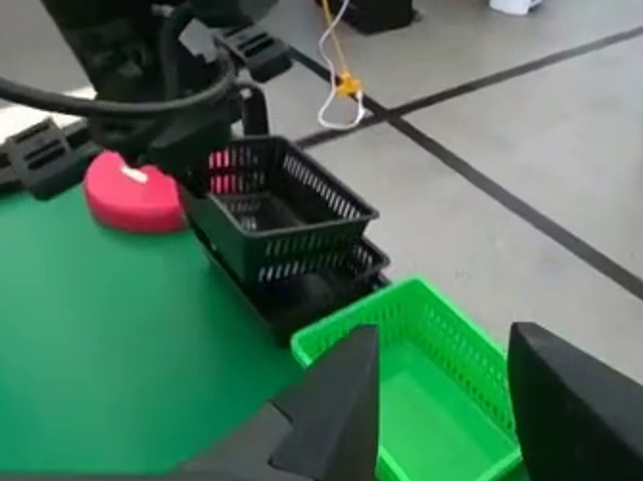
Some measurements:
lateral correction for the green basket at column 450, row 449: Right
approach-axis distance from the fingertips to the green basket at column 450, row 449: 24.5 centimeters
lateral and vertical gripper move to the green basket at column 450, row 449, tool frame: Right by 3.3 centimeters, then down by 22.0 centimeters
